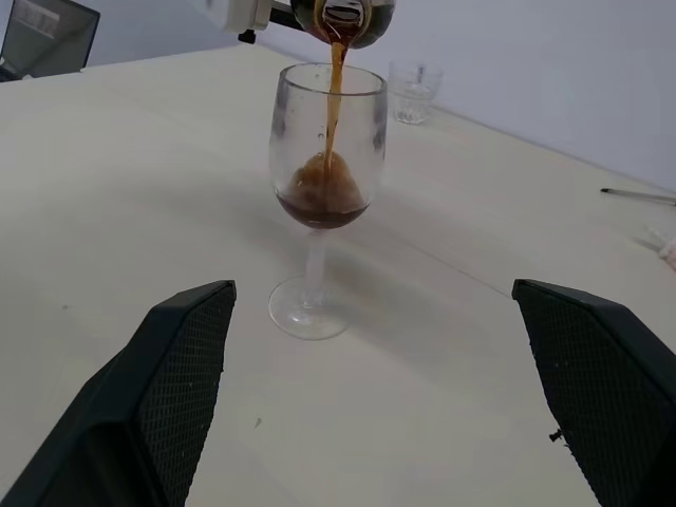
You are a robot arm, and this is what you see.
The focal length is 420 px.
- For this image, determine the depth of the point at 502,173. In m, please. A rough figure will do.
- That's 0.55 metres.
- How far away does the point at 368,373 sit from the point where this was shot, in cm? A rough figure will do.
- That's 28 centimetres.
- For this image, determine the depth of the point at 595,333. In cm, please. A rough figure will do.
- That's 7 centimetres.
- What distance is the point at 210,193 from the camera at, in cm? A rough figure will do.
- About 43 centimetres.
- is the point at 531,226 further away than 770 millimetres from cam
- No
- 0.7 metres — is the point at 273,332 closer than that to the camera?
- Yes
